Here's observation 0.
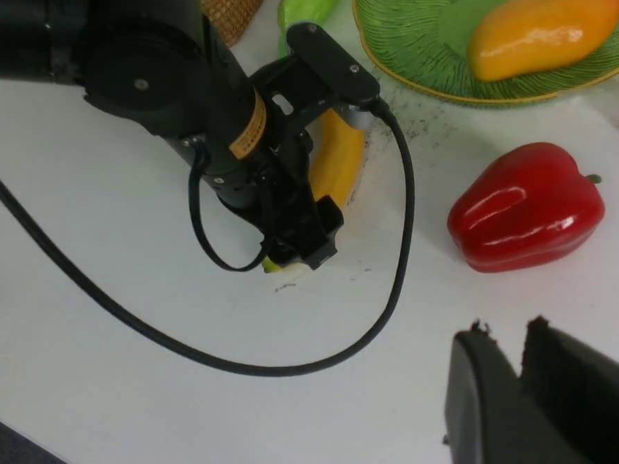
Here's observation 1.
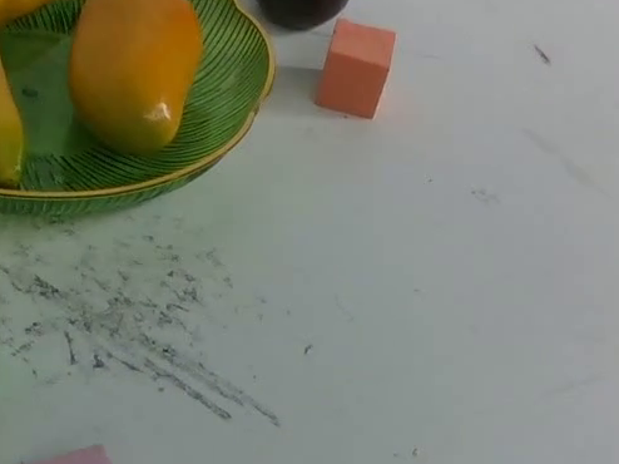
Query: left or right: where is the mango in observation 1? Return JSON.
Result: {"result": "left"}
